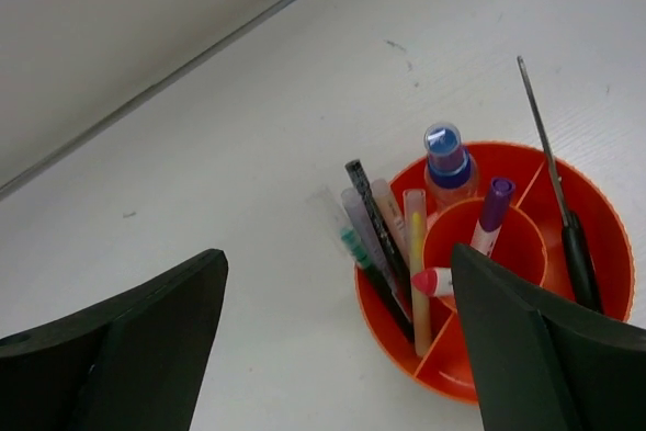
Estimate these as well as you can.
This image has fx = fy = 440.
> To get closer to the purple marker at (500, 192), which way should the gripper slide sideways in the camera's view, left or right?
Right
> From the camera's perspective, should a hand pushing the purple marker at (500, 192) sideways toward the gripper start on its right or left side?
Right
